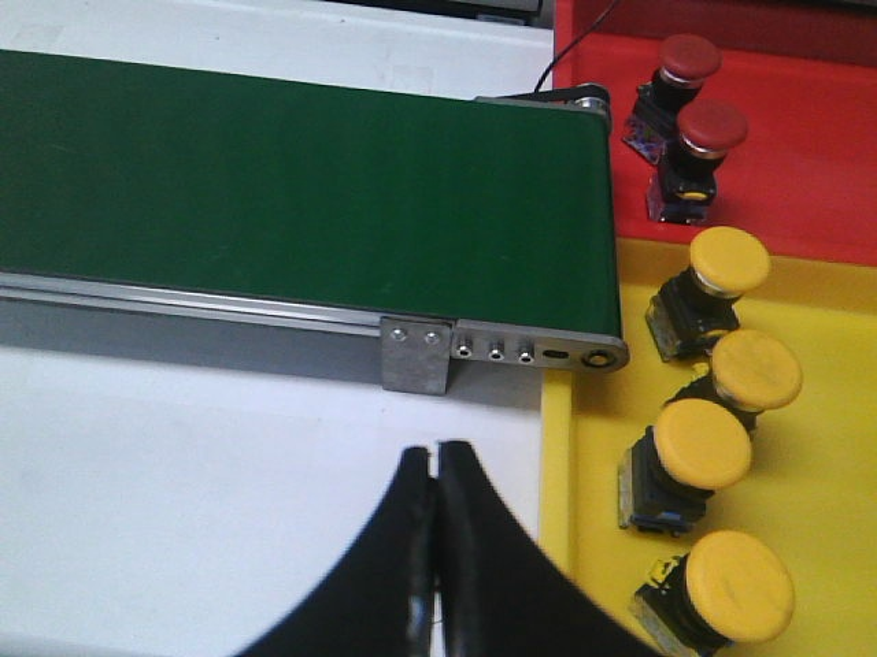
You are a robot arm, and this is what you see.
**Question:** Down or up in the picture: which way must the round red mushroom-capped button seen at (710, 123) go to end up at the yellow-capped button seen at (737, 582)?
**Answer:** down

**Question:** Is the yellow-capped button seen at (737, 582) closer to the camera or farther from it than the round red mushroom-capped button seen at (710, 123)?
**Answer:** closer

**Question:** If the robot picked up the yellow tray seen at (805, 498) and carried it over to the round red mushroom-capped button seen at (710, 123), would it move up or down in the image?
**Answer:** up

**Question:** Based on the photo, is the round red mushroom-capped button seen at (710, 123) too wide to grip with fingers that open to 0.7 in? Reply YES or NO.
**Answer:** YES.

